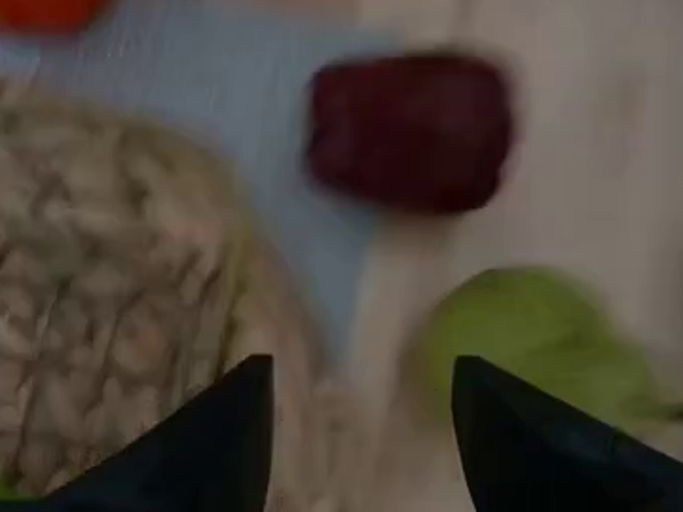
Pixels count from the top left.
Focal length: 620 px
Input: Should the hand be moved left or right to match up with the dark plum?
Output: Right.
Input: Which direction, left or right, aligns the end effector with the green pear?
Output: Right.
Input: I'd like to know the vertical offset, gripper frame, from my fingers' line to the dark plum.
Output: 3.1 centimeters up.
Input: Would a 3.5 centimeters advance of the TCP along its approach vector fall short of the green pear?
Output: Yep.
